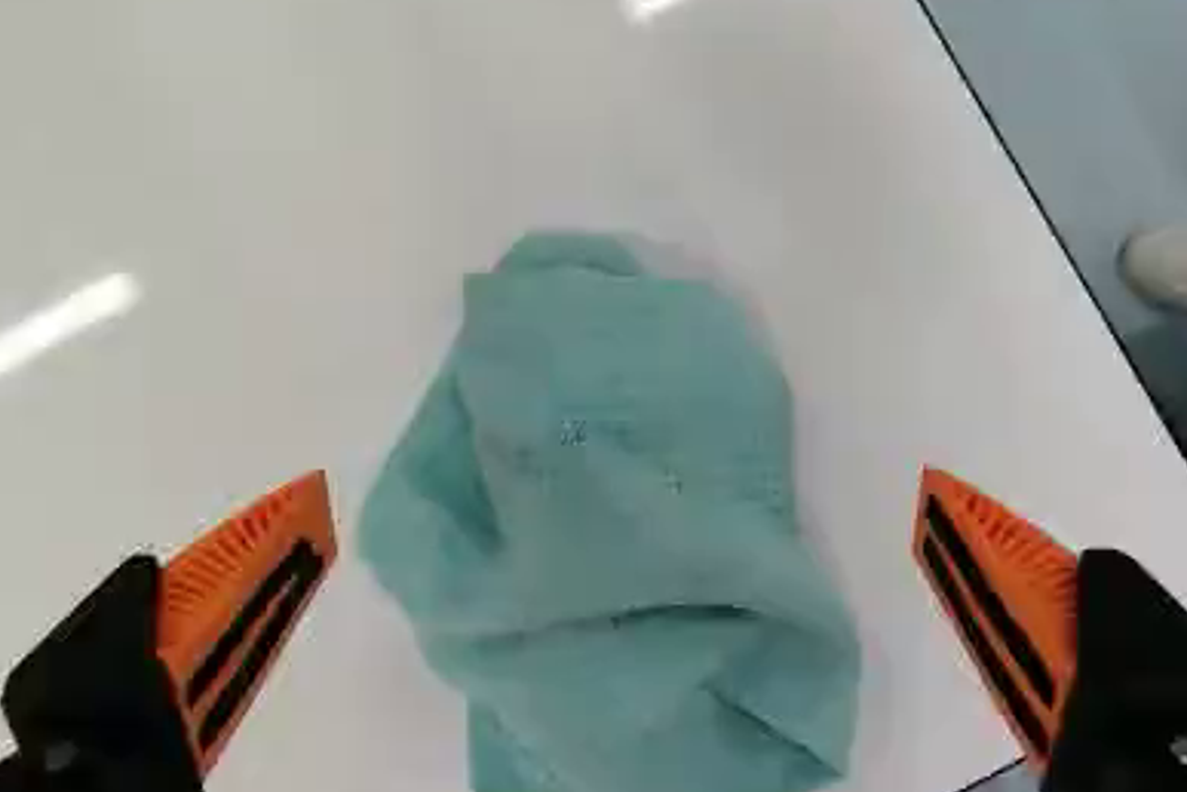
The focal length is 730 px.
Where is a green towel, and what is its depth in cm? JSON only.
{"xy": [630, 575], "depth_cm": 23.4}
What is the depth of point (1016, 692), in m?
0.131
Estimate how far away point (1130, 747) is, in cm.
10.7
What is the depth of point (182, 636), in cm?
12.0
